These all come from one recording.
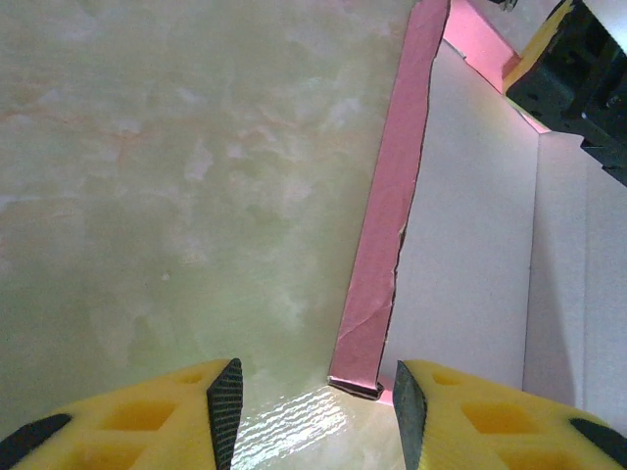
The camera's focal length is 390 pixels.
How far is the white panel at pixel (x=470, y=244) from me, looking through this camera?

204 millimeters

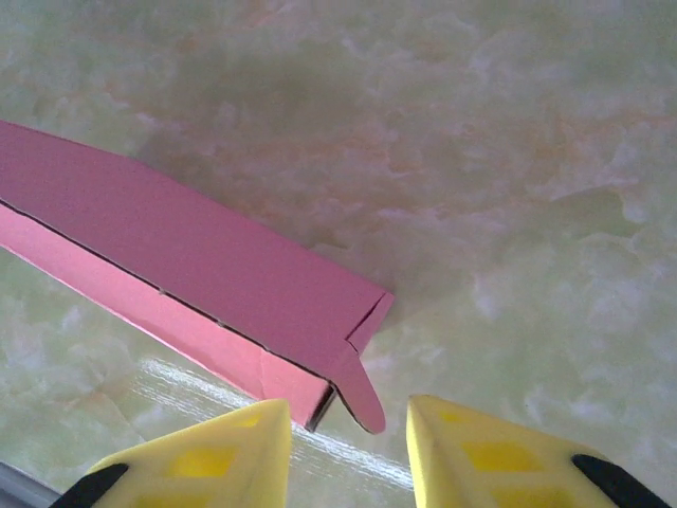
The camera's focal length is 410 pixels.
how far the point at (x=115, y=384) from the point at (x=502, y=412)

244 millimeters

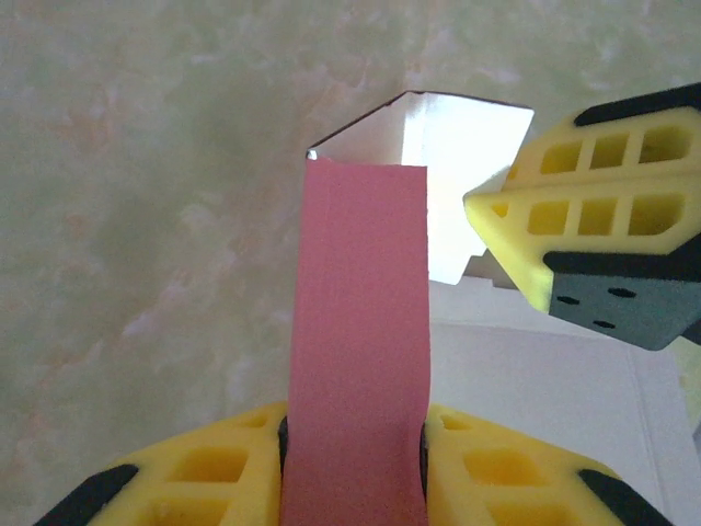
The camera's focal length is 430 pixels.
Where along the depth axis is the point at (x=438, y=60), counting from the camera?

255 millimeters

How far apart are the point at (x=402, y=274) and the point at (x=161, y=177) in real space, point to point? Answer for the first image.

108 millimeters

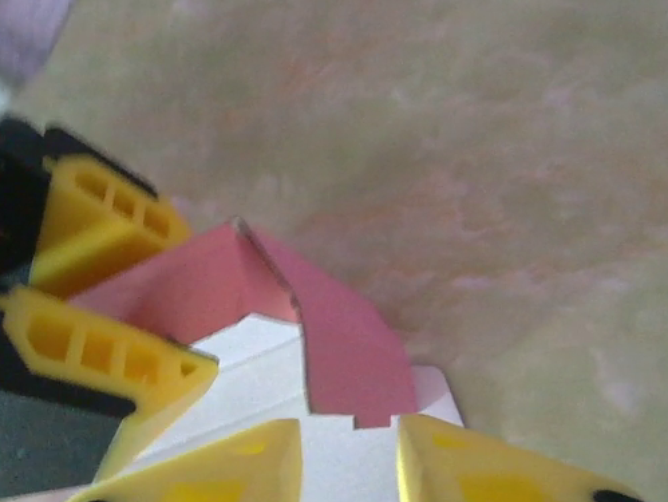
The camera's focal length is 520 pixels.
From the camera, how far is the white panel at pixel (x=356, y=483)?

236 millimeters

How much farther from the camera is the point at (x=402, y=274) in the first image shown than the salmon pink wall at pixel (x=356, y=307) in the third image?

92 millimeters

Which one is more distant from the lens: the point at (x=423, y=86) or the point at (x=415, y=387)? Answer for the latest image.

the point at (x=423, y=86)

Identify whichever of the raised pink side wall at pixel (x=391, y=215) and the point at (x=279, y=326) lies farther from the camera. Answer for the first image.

the raised pink side wall at pixel (x=391, y=215)

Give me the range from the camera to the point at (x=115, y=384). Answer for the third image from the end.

271 millimeters

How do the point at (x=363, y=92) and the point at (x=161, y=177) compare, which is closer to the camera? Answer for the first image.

the point at (x=161, y=177)

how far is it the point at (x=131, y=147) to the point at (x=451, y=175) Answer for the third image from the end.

211 millimeters

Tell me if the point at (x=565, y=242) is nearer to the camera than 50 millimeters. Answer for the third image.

no

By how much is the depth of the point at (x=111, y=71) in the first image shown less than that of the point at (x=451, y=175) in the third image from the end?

121 millimeters

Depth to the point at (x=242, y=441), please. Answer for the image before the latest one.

71 millimeters

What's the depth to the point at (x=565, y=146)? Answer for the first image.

248 millimeters

